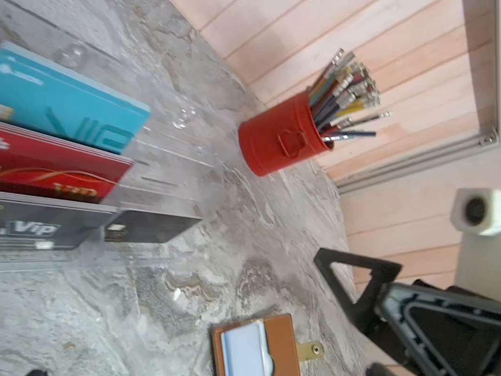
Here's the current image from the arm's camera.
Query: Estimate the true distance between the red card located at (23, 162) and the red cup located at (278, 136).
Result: 35.6 cm
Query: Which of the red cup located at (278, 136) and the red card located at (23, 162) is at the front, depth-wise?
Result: The red card
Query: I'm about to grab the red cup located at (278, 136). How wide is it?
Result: 11.3 cm
